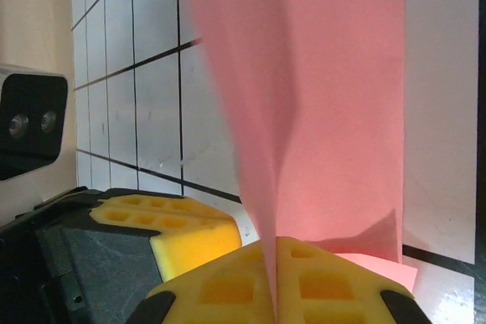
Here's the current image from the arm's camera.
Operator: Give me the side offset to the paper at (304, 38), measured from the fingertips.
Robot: Just about 1.3 cm to the right.
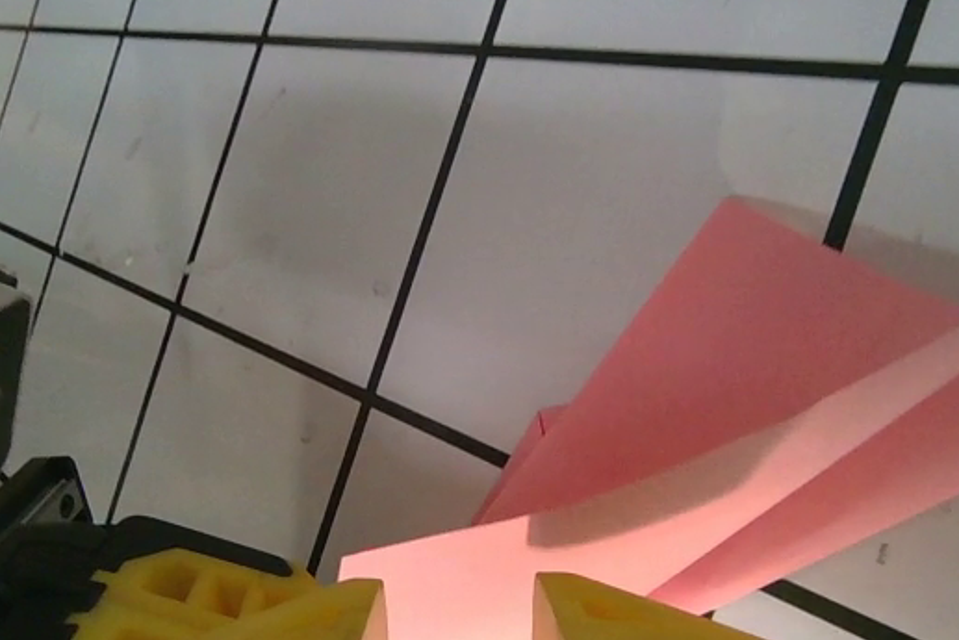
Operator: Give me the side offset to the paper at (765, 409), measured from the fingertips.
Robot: Just about 6.1 cm to the right.
